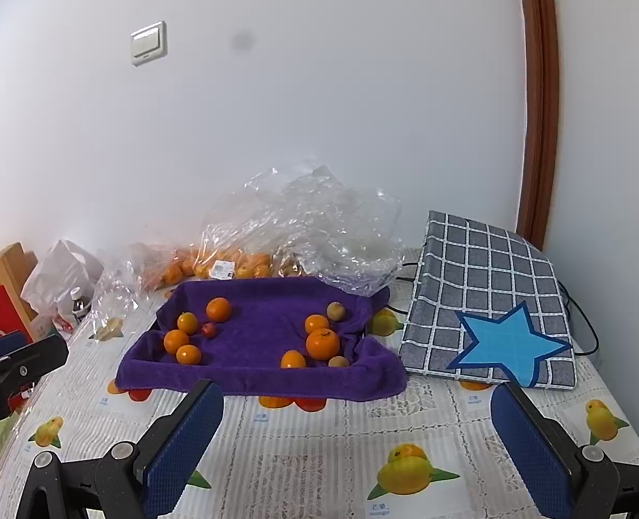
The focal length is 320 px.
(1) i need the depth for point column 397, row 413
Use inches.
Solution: 12.6 inches.
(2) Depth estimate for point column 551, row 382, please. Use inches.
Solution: 11.4 inches.
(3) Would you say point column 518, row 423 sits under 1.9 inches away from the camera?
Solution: No.
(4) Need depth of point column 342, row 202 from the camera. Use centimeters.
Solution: 53.2 centimeters.
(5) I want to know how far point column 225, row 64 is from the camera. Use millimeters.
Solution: 548 millimeters.
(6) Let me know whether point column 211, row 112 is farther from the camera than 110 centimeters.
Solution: No.
